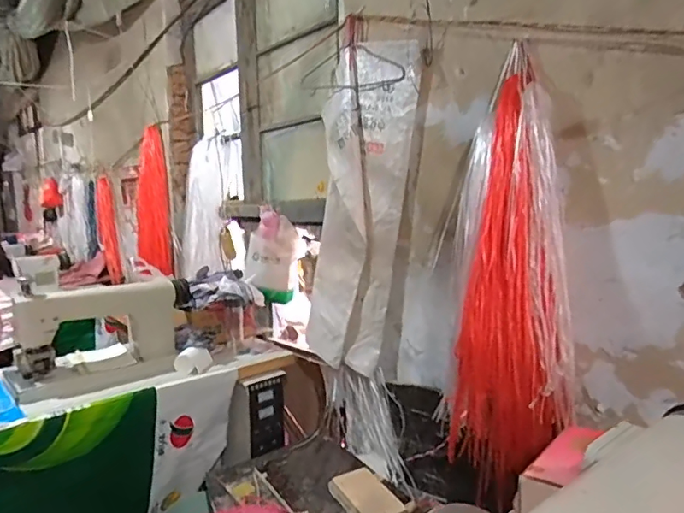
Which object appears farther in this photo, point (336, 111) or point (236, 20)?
point (236, 20)

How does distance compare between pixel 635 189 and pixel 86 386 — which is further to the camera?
pixel 86 386

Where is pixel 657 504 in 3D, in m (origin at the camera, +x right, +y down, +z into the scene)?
(0.369, 0.289, 0.587)

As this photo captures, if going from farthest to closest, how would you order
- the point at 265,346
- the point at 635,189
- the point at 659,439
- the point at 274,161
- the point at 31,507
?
the point at 274,161
the point at 265,346
the point at 31,507
the point at 635,189
the point at 659,439

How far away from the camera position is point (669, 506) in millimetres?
582

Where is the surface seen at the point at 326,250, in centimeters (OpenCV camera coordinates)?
(-5.2, -1.8, 164.9)

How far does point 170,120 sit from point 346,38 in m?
1.270

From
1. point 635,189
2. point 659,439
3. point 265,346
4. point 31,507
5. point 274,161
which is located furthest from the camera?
point 274,161

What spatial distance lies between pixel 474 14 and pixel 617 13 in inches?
19.85

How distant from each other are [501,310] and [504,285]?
0.054 m

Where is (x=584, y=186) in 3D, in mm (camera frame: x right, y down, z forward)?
(510, -147, 1056)

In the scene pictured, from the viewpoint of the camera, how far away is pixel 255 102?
6.844 ft

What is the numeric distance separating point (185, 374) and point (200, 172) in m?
1.098

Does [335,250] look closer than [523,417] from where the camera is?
No

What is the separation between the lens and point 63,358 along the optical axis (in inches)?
59.66

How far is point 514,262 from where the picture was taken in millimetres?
1080

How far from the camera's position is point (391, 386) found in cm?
146.8

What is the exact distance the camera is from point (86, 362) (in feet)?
4.829

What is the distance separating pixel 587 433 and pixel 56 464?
1244 millimetres

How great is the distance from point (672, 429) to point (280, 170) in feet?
5.391

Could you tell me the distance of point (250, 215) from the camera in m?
2.094

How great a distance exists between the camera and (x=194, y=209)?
2.361 metres

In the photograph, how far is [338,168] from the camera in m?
1.546
